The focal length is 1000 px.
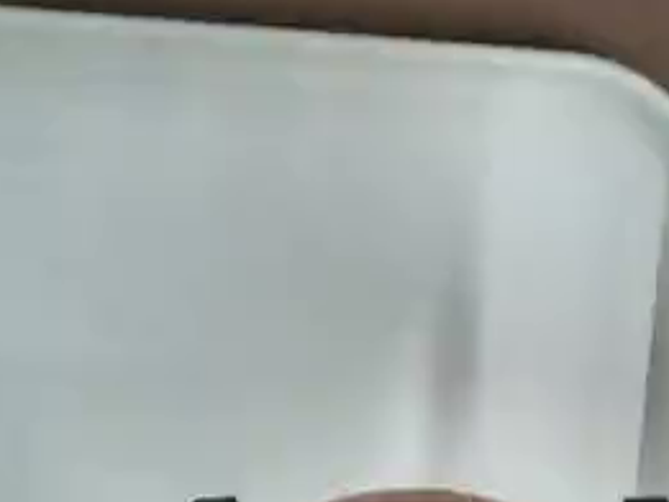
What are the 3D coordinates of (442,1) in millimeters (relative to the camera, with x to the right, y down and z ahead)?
(21, -49, 190)

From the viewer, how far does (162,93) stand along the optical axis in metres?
0.196

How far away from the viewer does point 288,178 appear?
0.196 m

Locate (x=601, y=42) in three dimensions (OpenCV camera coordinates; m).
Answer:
(0.052, -0.041, 0.188)

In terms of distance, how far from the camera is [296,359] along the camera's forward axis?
0.202m

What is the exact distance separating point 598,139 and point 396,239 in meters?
0.044

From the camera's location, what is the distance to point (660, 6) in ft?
0.609

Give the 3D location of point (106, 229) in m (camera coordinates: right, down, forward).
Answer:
(-0.043, -0.005, 0.201)

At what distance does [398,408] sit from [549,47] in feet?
0.255

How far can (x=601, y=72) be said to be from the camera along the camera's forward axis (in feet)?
0.602

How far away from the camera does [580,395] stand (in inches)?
7.77

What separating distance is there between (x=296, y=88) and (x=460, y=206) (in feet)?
0.128

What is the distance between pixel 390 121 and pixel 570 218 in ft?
0.132

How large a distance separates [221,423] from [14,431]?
0.132 ft

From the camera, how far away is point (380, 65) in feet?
0.628

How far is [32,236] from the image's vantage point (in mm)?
203

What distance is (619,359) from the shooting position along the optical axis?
195mm
